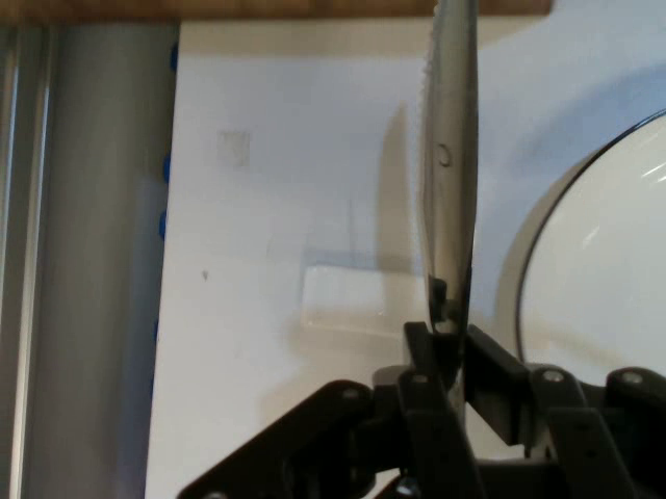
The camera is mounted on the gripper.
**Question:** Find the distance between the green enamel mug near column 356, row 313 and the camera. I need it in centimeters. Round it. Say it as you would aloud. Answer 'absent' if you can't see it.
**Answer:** absent

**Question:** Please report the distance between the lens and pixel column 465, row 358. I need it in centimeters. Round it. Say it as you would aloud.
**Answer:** Seventeen centimetres.

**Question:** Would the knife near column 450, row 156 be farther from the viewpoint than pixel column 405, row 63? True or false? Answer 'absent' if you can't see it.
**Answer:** False.

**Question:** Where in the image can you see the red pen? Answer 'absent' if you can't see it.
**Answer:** absent

